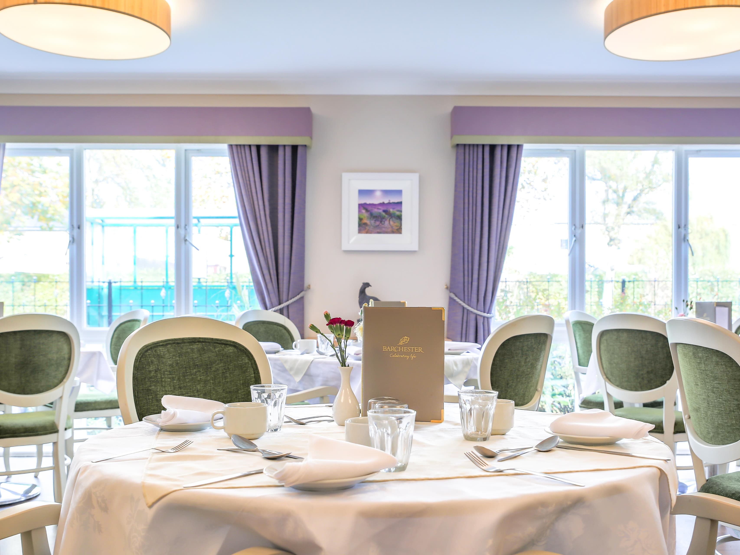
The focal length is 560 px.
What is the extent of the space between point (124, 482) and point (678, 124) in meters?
5.39

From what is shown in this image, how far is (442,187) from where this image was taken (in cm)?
503

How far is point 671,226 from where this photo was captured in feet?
17.1

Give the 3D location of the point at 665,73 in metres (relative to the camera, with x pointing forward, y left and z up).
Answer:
(4.73, -2.53, 1.75)

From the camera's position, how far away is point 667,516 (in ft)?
3.33

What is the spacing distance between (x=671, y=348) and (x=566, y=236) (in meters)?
3.48

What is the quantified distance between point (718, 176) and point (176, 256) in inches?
204

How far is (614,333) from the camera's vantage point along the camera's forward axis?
3.01 meters

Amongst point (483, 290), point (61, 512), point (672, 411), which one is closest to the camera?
point (61, 512)

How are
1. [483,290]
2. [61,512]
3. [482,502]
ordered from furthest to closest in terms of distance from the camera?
1. [483,290]
2. [61,512]
3. [482,502]

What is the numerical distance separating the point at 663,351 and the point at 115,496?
9.09ft

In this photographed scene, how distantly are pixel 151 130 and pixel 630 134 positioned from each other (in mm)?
4254

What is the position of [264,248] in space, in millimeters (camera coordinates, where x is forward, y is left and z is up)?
(4950, 938, 262)

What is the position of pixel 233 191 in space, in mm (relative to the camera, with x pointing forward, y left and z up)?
(5214, 1276, 803)

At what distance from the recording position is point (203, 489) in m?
0.83

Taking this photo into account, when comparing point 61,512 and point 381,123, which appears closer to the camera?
point 61,512

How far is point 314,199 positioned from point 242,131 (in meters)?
0.86

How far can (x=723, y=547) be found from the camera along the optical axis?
250 centimetres

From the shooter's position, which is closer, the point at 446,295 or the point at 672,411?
the point at 672,411

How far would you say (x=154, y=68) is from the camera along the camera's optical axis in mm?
4699

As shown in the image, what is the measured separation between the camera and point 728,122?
16.1 ft

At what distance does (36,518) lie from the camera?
3.11ft

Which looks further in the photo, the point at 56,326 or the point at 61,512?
the point at 56,326
